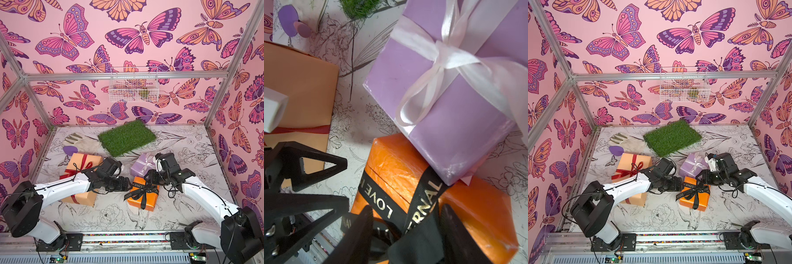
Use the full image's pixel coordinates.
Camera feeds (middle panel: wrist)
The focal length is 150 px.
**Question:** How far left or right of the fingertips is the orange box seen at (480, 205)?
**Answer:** 56 mm right or so.

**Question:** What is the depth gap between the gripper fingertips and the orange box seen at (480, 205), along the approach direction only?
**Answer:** Estimated 15 mm.

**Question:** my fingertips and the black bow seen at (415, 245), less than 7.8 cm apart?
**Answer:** Yes

